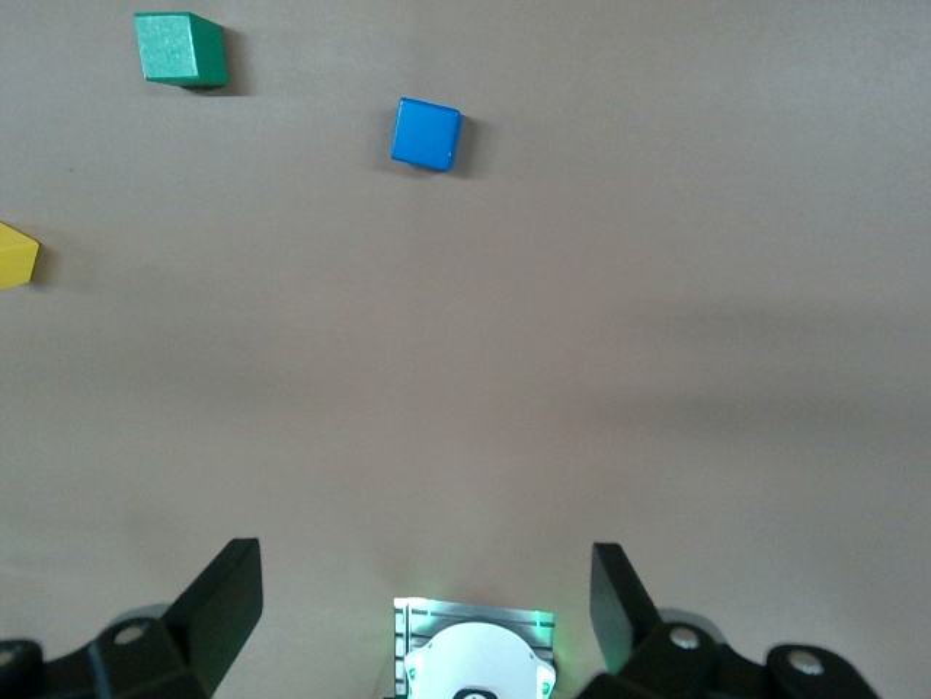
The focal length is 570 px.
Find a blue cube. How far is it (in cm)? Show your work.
Location: (428, 127)
Opposite edges: (395, 128), (457, 140)
Size in the image = √((457 − 395)² + (140 − 128)²) = 63 px
Real size ≈ 5.2 cm
Distance = focal length × real size / size in the image = 570 × 5.2 / 63 = 47.0 cm
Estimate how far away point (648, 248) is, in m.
0.528
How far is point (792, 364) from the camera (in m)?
0.552
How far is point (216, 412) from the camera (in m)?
0.630
